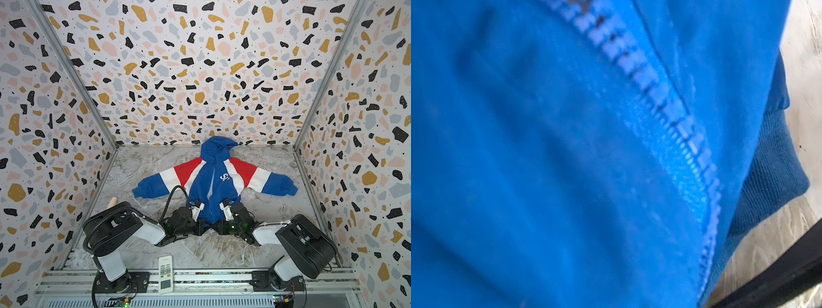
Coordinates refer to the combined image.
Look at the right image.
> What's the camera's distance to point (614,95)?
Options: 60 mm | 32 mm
60 mm
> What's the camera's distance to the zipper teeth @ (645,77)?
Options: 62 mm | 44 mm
62 mm
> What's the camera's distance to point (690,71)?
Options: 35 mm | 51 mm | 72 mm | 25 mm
72 mm
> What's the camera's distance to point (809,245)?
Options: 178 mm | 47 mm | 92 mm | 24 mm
92 mm
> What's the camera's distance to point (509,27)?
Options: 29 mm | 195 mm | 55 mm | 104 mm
55 mm
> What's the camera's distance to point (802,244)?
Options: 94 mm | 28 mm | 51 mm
94 mm
